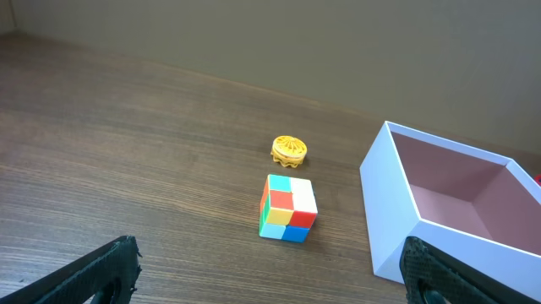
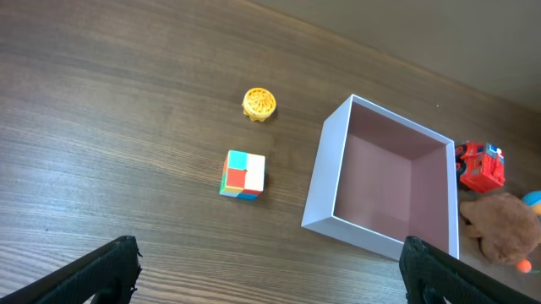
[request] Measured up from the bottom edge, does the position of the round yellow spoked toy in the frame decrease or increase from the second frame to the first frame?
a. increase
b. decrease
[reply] b
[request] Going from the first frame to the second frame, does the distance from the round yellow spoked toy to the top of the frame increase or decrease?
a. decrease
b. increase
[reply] a
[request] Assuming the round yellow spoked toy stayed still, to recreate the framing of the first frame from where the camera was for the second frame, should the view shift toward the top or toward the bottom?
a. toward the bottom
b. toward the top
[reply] b
